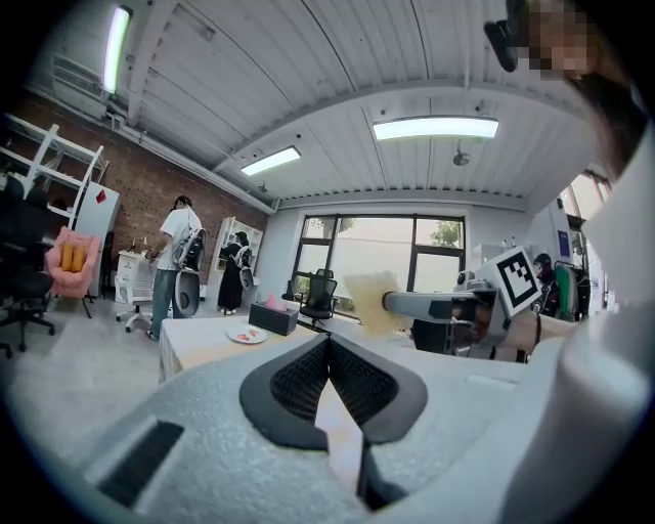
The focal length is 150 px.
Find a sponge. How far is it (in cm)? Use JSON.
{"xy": [367, 302], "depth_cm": 18.5}
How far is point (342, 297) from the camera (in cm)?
317.7
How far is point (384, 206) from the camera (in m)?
2.910
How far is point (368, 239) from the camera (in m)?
3.196
